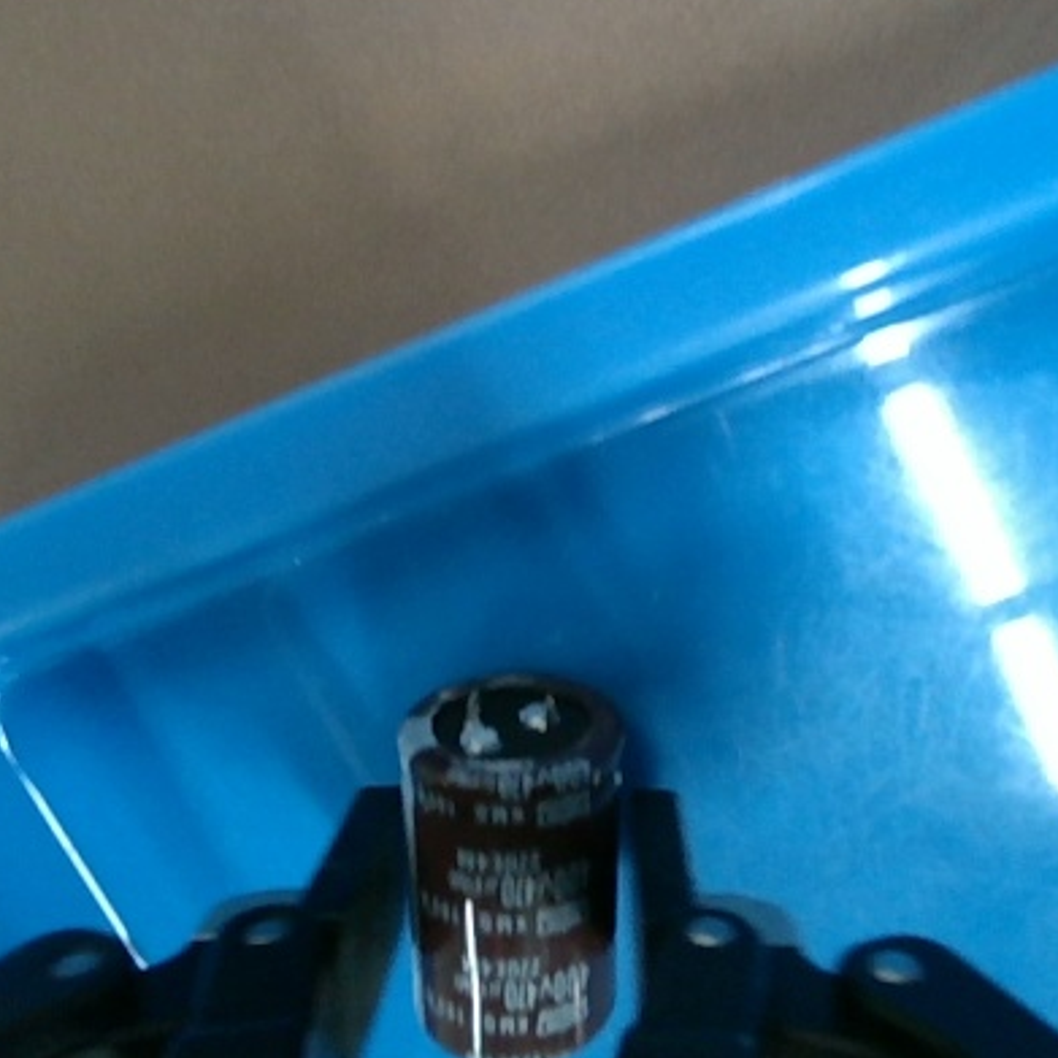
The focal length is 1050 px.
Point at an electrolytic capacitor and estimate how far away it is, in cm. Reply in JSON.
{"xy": [512, 880], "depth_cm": 13.1}
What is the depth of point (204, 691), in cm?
15.4
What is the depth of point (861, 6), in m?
0.127
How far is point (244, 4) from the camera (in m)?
0.131
